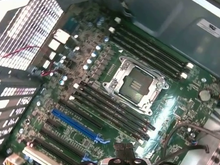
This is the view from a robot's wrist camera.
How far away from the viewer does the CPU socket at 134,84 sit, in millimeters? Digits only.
294

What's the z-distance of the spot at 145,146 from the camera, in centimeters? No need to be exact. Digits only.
29

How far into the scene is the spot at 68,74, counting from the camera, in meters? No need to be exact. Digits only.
0.30

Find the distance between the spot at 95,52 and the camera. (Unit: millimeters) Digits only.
300

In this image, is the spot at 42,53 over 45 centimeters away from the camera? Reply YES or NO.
NO.

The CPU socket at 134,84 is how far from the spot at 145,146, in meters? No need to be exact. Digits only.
0.11

